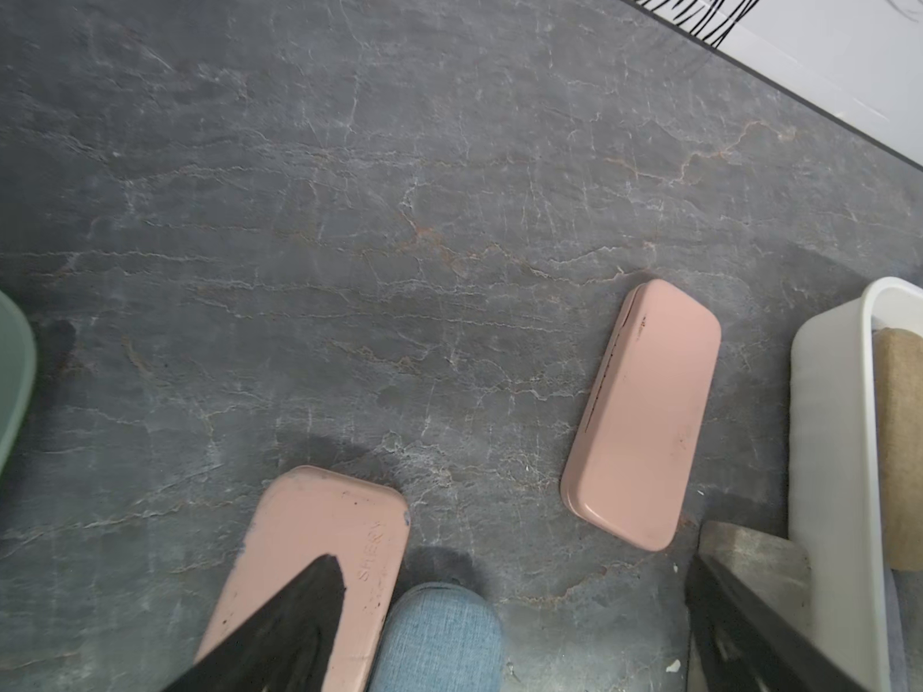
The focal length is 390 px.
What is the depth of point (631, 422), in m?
0.242
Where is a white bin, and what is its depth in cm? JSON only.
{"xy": [833, 448], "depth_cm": 27.0}
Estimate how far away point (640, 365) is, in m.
0.253
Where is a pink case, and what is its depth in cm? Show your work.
Pixel: (626, 474)
Edges: (609, 531), (688, 296)
Size in the image = √((688 − 609)² + (531 − 296)²) = 248 px
True size ≈ 16.0 cm
Depth = focal length × true size / size in the image = 390 × 16.0 / 248 = 25.2 cm
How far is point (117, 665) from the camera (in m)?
0.167
